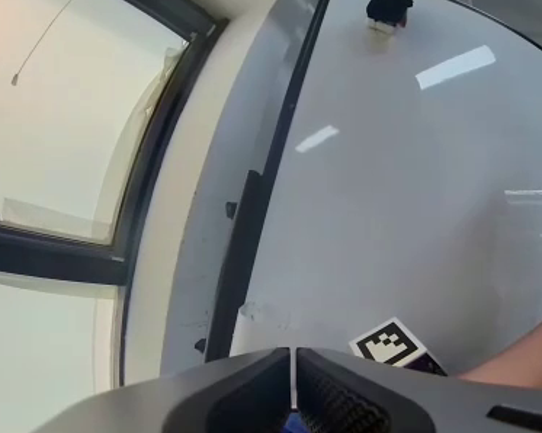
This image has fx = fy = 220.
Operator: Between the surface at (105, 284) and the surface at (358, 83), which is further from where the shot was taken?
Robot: The surface at (105, 284).
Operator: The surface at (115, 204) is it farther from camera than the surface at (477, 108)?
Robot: Yes.
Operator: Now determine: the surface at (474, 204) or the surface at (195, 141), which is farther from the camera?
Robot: The surface at (195, 141).
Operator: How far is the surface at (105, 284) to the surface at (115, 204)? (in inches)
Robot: 9.2 inches.
